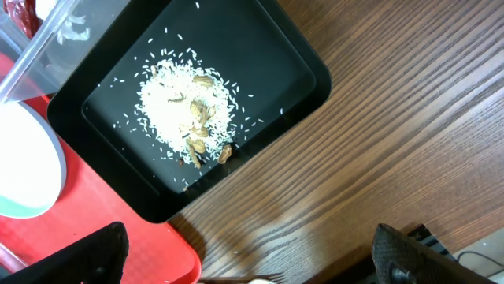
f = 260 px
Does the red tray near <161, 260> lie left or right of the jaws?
left
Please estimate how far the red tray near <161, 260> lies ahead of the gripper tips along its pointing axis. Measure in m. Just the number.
0.199
